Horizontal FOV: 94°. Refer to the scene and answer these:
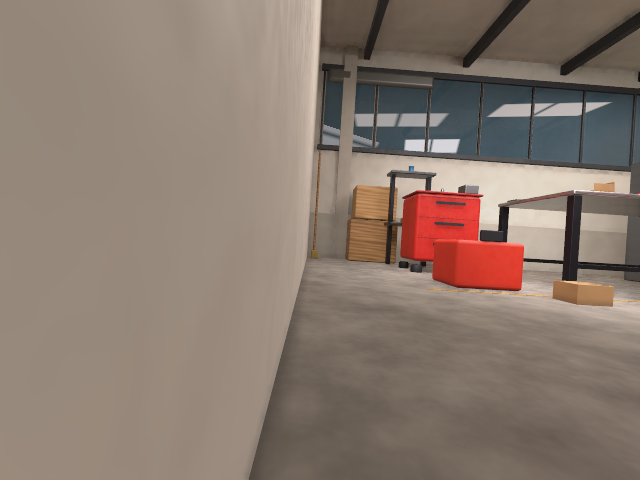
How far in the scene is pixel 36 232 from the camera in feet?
0.204

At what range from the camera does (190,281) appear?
144 millimetres

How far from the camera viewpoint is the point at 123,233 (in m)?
0.091

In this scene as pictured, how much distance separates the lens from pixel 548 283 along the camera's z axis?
2.884 metres

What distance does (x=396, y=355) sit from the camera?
780 millimetres

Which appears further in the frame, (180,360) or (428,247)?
(428,247)

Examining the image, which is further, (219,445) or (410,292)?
(410,292)

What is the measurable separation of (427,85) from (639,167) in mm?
2983

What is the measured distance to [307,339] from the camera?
2.819 feet

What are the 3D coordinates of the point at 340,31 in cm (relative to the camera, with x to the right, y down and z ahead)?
(30.1, -306.2, 437.8)

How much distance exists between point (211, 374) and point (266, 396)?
1.124 ft

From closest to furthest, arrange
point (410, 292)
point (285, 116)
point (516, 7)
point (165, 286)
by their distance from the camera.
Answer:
point (165, 286), point (285, 116), point (410, 292), point (516, 7)

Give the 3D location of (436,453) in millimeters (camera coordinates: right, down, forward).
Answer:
(164, 301, 421)

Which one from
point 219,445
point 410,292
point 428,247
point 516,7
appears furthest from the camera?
point 516,7

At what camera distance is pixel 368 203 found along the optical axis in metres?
4.270

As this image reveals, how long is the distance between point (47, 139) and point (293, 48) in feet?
1.990

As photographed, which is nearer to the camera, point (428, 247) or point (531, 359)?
point (531, 359)

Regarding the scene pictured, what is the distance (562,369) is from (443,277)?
1.606 meters

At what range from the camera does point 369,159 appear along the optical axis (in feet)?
15.580

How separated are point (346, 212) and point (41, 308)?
4665 mm

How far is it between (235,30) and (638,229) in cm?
549.3

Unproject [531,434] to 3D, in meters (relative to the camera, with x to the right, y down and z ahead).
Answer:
(0.339, 0.312, 0.478)

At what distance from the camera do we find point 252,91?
0.818 ft
